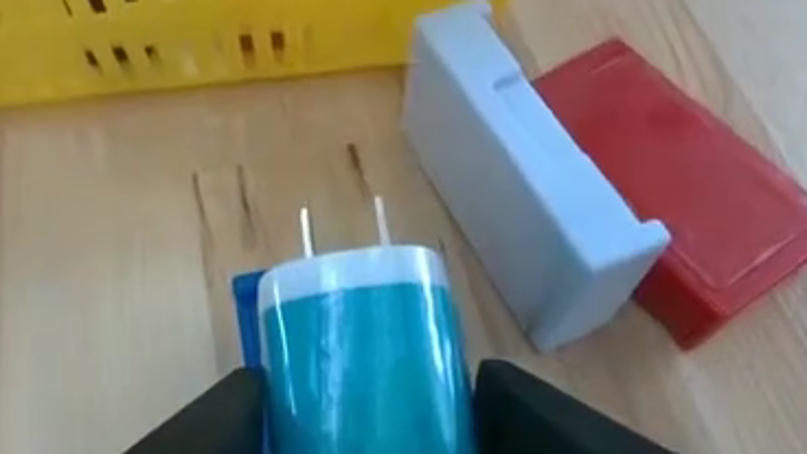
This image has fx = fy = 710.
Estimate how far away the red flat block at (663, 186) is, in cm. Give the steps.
True size ~ 6.0 cm
Opposite edges: (549, 72), (768, 291)
Size in the image = sqrt((768 - 549)**2 + (291 - 72)**2) = 310 px
Depth = focal length * true size / size in the image = 710 * 6.0 / 310 = 13.7 cm
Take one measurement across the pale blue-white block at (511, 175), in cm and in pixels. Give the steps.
True size ~ 6.2 cm
Opposite edges: (413, 52), (617, 308)
Size in the image = sqrt((617 - 413)**2 + (308 - 52)**2) = 327 px
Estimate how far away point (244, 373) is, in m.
0.100
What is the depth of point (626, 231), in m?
0.113
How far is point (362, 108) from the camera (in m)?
0.172
